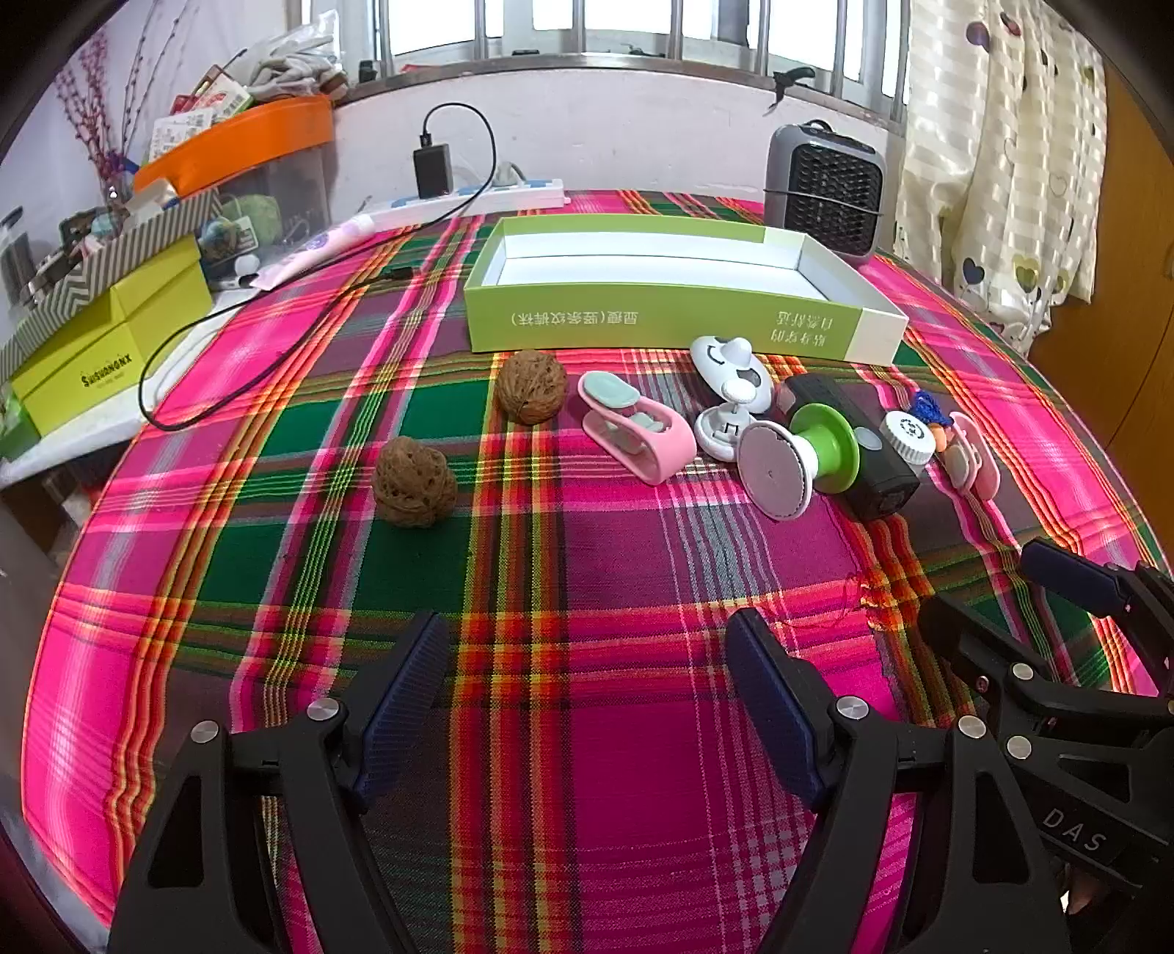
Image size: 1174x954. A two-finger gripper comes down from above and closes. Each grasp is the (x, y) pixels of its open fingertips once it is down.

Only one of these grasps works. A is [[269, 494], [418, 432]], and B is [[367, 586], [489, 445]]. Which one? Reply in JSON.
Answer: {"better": "B", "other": "misses"}

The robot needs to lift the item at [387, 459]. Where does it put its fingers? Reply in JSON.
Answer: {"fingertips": [[365, 467], [492, 545]]}

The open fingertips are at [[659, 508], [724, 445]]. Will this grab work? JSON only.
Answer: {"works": false, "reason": "blocked"}

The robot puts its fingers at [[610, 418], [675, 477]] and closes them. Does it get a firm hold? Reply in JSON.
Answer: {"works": false, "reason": "finger_hits_object"}

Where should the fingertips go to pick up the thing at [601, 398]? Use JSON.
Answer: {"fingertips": [[579, 505], [660, 387]]}

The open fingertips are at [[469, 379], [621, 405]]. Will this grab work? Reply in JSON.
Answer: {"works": false, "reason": "blocked"}

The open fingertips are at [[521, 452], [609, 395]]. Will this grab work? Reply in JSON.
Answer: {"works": false, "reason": "slips"}

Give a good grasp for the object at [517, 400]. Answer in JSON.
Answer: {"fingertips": [[495, 456], [588, 365]]}

